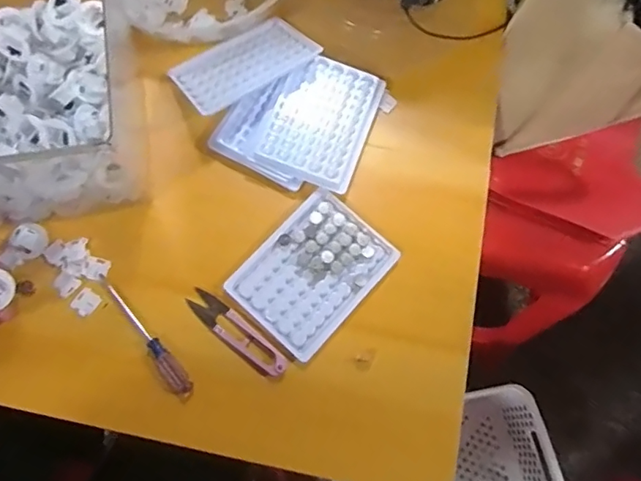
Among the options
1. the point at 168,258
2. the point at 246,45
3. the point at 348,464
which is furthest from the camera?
the point at 246,45

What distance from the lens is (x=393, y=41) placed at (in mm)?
526

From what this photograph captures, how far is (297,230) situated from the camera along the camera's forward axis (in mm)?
463

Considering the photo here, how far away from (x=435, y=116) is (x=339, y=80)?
0.10 meters

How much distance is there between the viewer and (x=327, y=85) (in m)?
0.49

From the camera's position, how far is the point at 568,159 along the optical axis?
0.58 meters

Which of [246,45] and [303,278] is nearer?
[303,278]

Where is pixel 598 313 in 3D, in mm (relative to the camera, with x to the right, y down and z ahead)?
(478, 125, 895)

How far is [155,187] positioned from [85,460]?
11.76 inches

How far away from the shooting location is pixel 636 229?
0.56 metres

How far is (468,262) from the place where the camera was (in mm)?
459

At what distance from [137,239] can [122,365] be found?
111 mm

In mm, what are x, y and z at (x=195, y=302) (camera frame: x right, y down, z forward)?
(-109, 54, 444)

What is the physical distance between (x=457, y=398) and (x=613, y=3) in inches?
13.08

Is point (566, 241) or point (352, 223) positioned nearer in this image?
point (352, 223)

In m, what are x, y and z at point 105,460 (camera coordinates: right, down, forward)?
(-0.228, 0.232, 0.540)

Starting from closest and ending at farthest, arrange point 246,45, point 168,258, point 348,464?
point 348,464 < point 168,258 < point 246,45

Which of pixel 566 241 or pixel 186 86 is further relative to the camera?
pixel 566 241

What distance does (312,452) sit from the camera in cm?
41.7

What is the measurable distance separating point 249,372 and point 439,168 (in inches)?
10.23

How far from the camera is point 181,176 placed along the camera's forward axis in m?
0.48

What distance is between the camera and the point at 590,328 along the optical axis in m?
0.90

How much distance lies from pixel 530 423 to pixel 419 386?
16.98 inches
